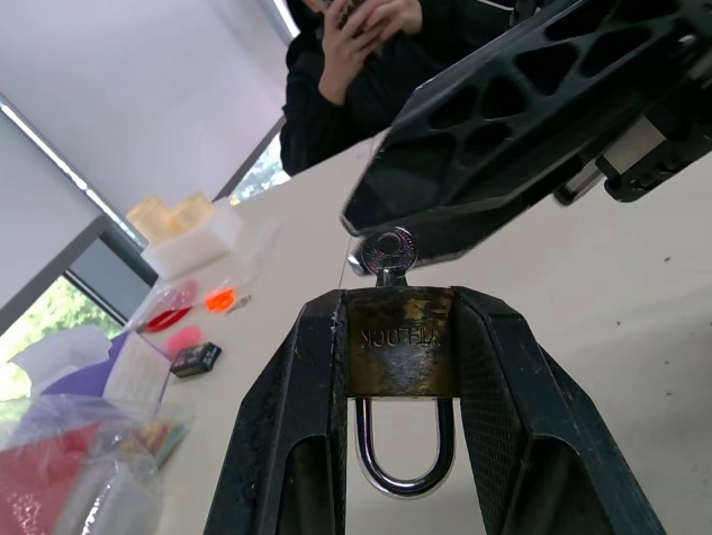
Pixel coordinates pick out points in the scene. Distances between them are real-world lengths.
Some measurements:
**what is distance between the point at (258, 388) and the point at (614, 317)**
22 centimeters

**Estimate how far from the lens the point at (654, 100) is.**
8 centimeters

**Estimate the depth separation of the point at (614, 317) relative to the point at (696, 440).**
6 centimeters

**Estimate the distance that separates the point at (619, 342) and the point at (171, 240).**
59 centimeters

**Give me the depth of the point at (171, 240).**
64 centimeters

**dist the point at (696, 440) to the point at (654, 100)?**
15 centimeters

**Depth reading at the point at (258, 388)?**
7 centimeters

**More than 30 centimeters between the camera and the point at (177, 234)? Yes or no?**
yes

